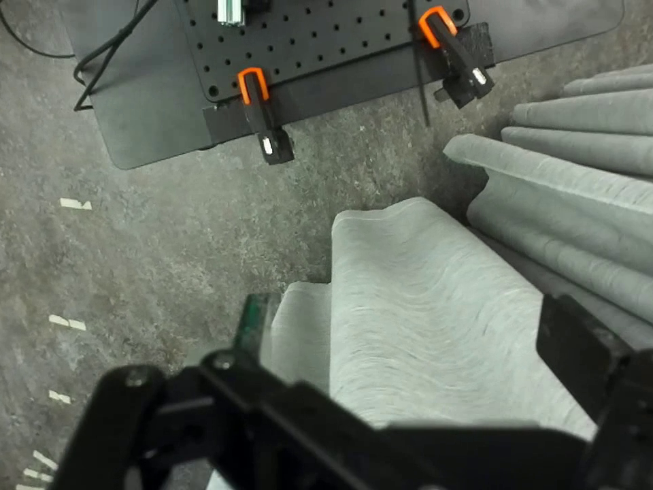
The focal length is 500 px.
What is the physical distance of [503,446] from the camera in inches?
3.63

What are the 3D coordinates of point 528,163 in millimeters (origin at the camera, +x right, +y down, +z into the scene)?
(344, -139, 870)

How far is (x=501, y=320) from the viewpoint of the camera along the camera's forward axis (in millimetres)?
564

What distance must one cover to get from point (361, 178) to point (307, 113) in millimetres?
926

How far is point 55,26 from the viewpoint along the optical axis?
57.74 inches

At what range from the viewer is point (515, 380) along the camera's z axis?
485 millimetres

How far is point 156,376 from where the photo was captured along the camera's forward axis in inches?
4.26

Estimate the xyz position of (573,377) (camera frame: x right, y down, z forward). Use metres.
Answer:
(0.068, 0.037, 0.141)

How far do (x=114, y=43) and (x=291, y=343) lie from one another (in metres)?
0.589

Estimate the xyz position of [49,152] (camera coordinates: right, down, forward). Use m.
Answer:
(-0.878, -0.293, 1.550)

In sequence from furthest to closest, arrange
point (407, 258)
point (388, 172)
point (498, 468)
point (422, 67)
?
point (388, 172), point (407, 258), point (422, 67), point (498, 468)

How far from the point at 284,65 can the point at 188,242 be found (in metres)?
1.099

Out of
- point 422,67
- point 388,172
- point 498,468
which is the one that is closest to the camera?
point 498,468

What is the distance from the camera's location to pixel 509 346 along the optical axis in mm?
525

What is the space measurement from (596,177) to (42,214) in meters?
1.579

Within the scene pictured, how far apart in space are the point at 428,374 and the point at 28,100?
60.96 inches

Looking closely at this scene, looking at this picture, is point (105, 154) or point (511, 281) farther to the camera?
point (105, 154)

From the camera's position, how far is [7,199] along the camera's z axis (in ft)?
5.221

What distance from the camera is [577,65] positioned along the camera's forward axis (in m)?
1.427

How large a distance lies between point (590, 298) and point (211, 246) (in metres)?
1.142

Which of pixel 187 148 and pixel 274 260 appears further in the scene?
pixel 274 260

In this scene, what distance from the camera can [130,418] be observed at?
0.094 m
